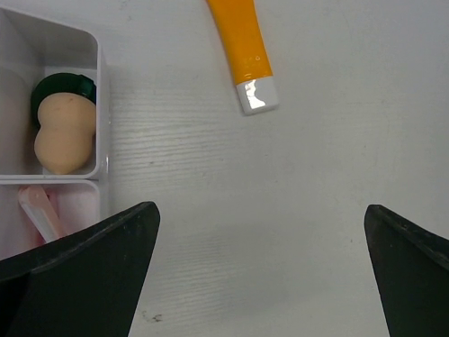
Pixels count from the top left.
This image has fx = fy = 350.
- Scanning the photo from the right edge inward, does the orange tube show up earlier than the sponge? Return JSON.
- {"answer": "yes"}
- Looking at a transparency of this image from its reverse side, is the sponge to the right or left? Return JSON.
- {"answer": "right"}
